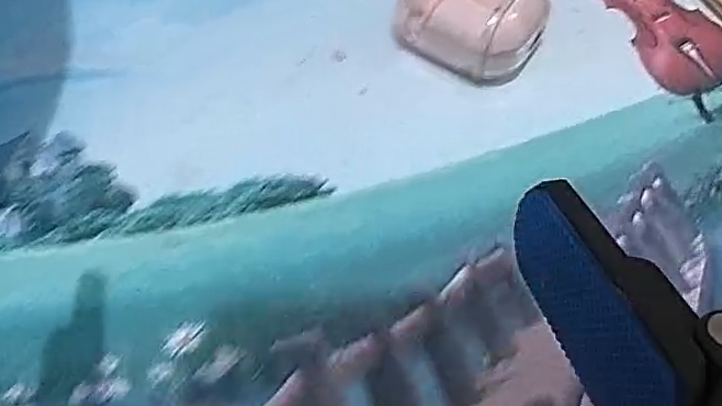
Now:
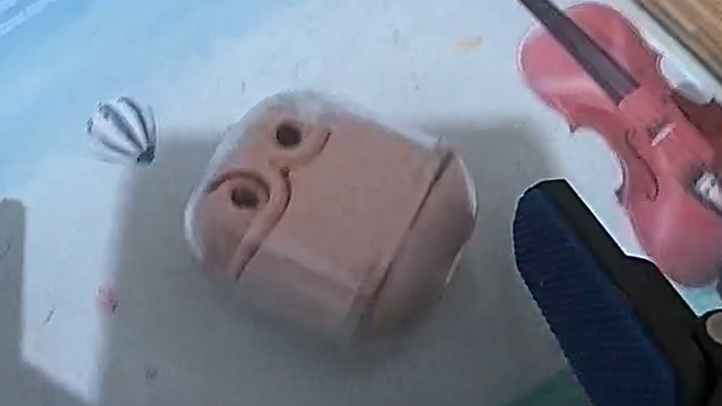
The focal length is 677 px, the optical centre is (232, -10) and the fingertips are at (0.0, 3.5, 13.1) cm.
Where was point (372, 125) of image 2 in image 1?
out of view
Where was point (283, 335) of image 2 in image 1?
[441, 71]
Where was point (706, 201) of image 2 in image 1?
[687, 55]
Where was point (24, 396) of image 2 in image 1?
[282, 103]
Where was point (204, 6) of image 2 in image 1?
out of view
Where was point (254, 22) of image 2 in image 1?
out of view
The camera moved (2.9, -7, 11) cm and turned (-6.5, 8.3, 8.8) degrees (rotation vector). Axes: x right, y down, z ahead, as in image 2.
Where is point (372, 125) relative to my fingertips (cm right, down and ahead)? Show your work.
Same point in image 1: out of view, so can't triangulate
Depth by eye ≈ 11.6 cm
Right of the camera = (x - centre x) · depth / focal length = (372 - 232) · 11.6 / 677 = 2.4 cm
Down from the camera = (y - centre y) · depth / focal length = (125 - (-10)) · 11.6 / 677 = 2.3 cm
Offset = (right, down, depth) - fingertips = (2.4, 2.3, 11.6) - (0.0, 3.5, 13.1) = (2.4, -1.2, -1.5) cm
Is that point where the fingertips would close? maybe
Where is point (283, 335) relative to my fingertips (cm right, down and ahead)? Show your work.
Same point in image 1: (441, 71)
Lens distortion: significant, but it mostly cancels in the depth
Corrected for the turn = (441, 71) rotated by (6.5, -8.3, -8.8) degrees = (341, -32)
Disparity in y = -32 - 335 = -367 px
Pixels from centre = -32 - (-10) = -22 px
Depth = (focal length · move down - pixels from centre · move ahead) / disparity = (677 · (-7) - (-22) · 11) / (-367) = (-4739 - (-242)) / (-367) = -4497 / (-367) = 12.3 cm
Right of the camera ≈ 1.0 cm
Down from the camera ≈ 6.9 cm
Offset = (right, down, depth) - fingertips = (1.0, 6.9, 12.3) - (0.0, 3.5, 13.1) = (1.0, 3.4, -0.8) cm
Is that point where the fingertips would close? no
